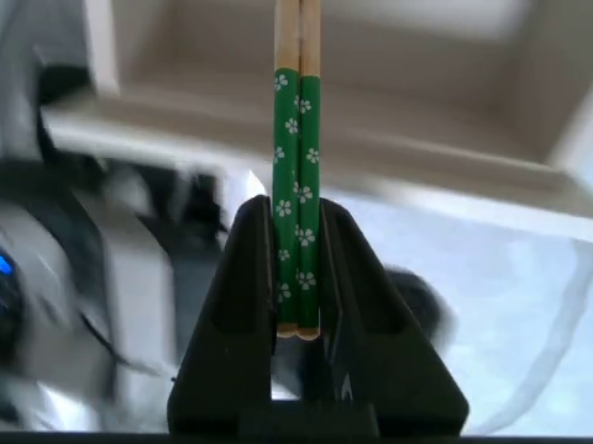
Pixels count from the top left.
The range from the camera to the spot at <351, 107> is 34.8 cm.
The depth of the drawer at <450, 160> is 29.4 cm.
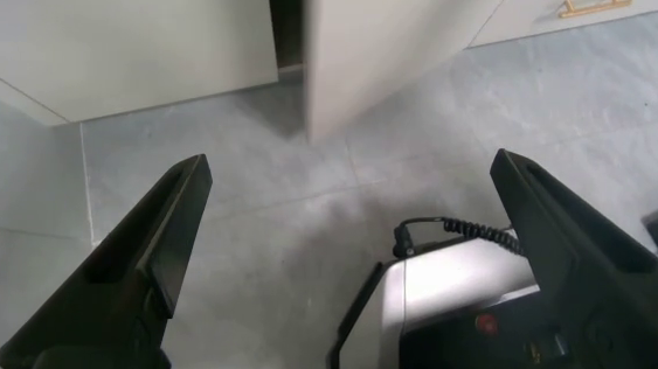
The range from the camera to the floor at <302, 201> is 75.9 cm.
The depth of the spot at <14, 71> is 46.8 cm.
